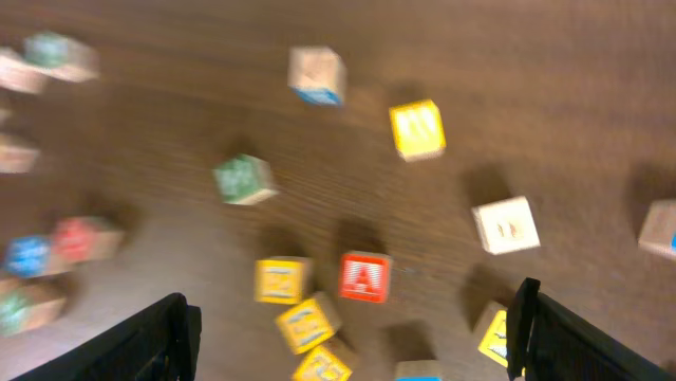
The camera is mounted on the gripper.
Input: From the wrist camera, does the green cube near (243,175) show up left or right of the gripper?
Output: Left
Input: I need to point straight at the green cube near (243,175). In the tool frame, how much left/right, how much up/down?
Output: 0.075 metres to the left / 0.033 metres down
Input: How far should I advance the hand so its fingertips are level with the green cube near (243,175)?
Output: About 0.184 metres
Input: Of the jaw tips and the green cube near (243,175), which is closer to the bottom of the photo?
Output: The jaw tips
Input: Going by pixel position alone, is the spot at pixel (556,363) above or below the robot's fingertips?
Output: Below
